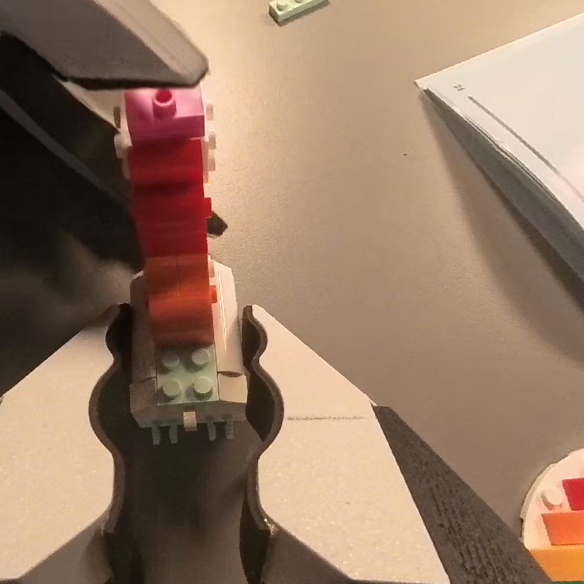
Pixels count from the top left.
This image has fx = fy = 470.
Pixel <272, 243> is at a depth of 170 millimeters.
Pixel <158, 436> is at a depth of 132 millimeters.
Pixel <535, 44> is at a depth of 217 millimeters.
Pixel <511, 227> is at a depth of 184 millimeters.
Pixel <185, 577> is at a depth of 121 millimeters.
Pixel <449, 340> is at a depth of 163 millimeters.
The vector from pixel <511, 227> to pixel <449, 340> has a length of 48 millimeters.
